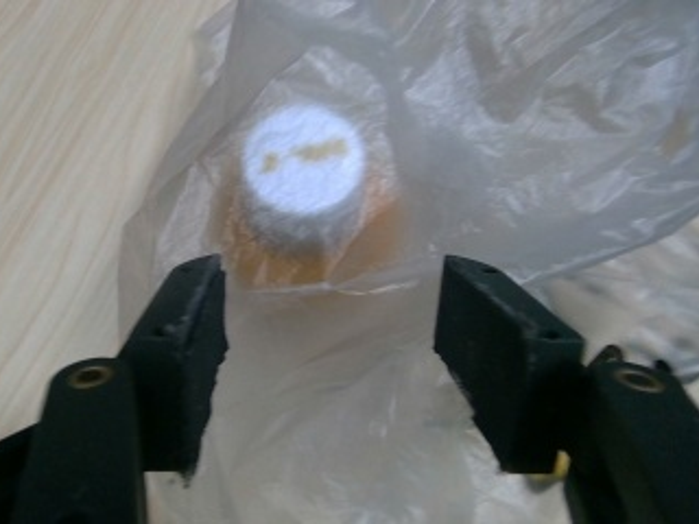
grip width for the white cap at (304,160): 2.9 centimeters
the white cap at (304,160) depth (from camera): 11.4 centimeters
